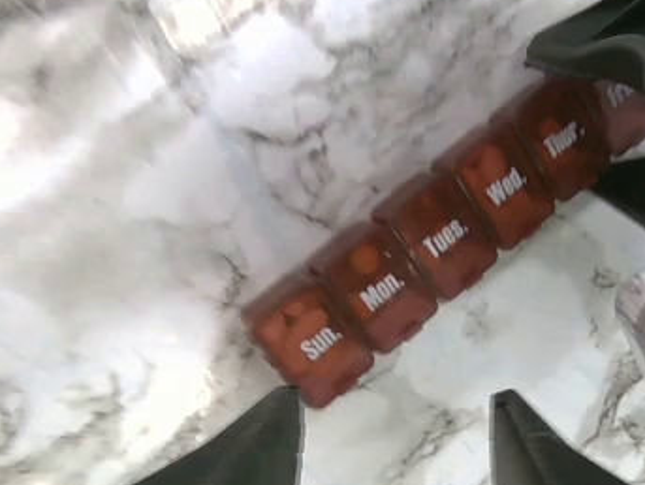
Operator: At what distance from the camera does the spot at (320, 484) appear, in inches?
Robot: 10.6 in from the camera.
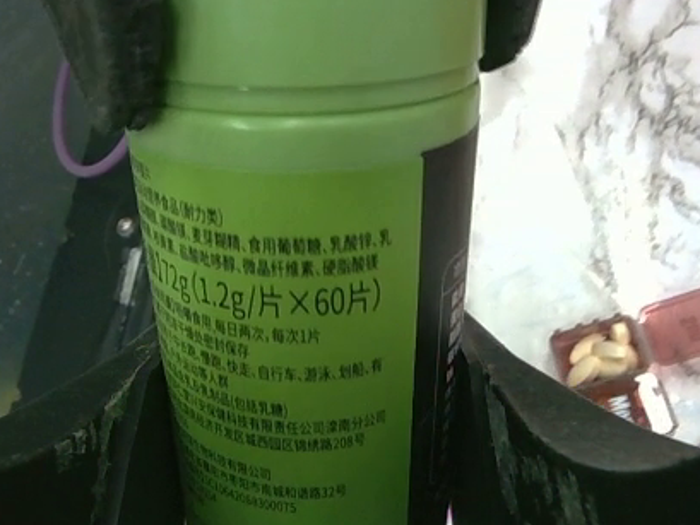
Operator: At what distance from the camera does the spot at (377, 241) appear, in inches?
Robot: 3.3 in from the camera.
